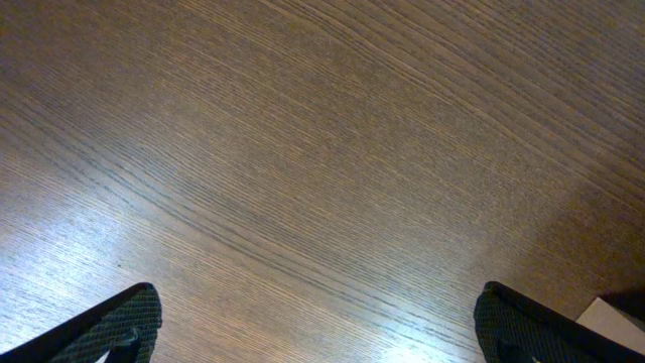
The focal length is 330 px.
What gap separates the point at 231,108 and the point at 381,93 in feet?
0.33

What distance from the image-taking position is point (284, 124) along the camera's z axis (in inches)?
8.76

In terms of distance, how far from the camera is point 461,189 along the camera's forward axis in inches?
8.98

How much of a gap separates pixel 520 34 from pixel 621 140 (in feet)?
0.33

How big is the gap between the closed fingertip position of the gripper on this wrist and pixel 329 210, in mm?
142

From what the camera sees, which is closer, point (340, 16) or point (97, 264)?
point (340, 16)

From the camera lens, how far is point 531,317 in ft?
0.23

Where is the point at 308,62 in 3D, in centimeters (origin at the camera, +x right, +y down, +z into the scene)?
(-1.0, -7.8, 21.2)

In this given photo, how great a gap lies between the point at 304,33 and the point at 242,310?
211 millimetres

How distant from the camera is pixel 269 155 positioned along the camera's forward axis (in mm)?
229

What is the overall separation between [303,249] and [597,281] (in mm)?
220

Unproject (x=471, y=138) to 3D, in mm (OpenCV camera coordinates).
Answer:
(99, -29, 219)

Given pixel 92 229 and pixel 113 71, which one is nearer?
pixel 113 71

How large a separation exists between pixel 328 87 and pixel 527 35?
0.420 feet

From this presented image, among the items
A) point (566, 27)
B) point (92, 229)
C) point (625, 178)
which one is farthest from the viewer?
point (92, 229)

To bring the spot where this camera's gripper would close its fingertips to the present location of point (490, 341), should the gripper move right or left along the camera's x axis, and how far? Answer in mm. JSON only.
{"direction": "right", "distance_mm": 46}

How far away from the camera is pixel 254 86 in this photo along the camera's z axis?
21.7 cm

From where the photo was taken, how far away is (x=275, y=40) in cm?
20.9

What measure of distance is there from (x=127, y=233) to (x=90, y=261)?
0.04 m

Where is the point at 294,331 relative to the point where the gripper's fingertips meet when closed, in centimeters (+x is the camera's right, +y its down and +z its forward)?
(-2.3, 8.7, 16.9)

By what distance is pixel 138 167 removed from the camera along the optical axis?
0.23m

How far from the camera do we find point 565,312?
0.25 meters

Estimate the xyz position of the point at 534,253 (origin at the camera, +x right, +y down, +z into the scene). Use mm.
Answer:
(154, 52, 238)

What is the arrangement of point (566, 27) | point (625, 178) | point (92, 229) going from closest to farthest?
point (566, 27), point (625, 178), point (92, 229)

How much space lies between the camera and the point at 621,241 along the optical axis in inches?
9.15

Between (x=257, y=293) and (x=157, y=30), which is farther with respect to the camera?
(x=257, y=293)

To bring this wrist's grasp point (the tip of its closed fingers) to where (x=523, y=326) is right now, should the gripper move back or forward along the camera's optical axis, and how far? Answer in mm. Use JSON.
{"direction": "back", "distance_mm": 21}
